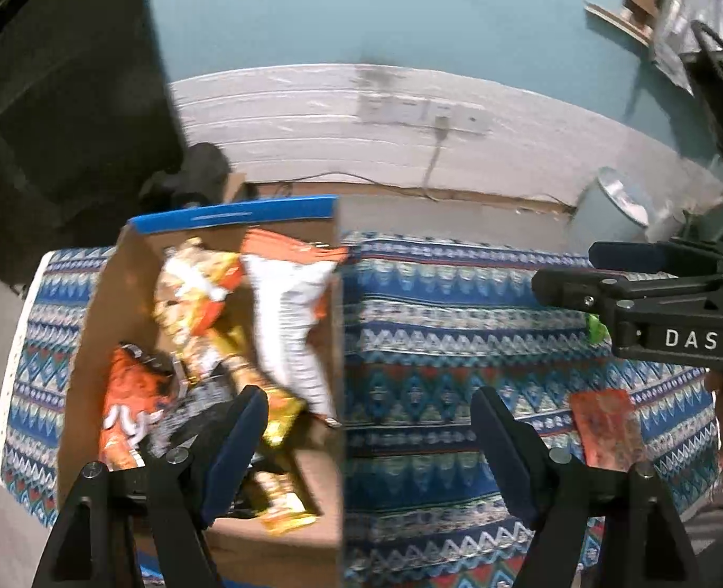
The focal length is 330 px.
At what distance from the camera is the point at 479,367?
318mm

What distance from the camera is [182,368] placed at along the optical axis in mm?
239

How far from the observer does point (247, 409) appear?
98 millimetres

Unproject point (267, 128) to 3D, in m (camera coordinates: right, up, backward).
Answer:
(-0.253, 0.447, -0.768)

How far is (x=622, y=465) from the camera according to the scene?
0.226 meters

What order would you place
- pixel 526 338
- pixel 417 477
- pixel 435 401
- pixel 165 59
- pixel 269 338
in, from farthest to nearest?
pixel 165 59, pixel 526 338, pixel 435 401, pixel 417 477, pixel 269 338

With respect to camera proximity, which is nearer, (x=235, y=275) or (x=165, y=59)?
(x=235, y=275)

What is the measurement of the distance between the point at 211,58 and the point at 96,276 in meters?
0.592

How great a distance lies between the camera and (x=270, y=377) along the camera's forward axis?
23.2 cm

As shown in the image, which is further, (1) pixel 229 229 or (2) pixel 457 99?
(2) pixel 457 99

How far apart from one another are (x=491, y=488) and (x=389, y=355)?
0.167 m

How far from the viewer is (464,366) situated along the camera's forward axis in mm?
315

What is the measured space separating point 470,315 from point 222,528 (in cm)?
33.6

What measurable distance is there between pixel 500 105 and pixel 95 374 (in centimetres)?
94.4

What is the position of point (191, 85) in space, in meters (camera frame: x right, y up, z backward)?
(-0.439, 0.539, -0.626)

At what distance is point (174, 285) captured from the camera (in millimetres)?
240

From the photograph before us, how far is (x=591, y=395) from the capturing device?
0.932 feet

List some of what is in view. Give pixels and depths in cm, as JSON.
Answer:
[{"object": "pale bin", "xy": [613, 211], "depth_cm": 66.4}, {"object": "red packet", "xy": [608, 428], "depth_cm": 25.6}, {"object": "patterned cloth", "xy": [449, 328], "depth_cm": 33.3}]
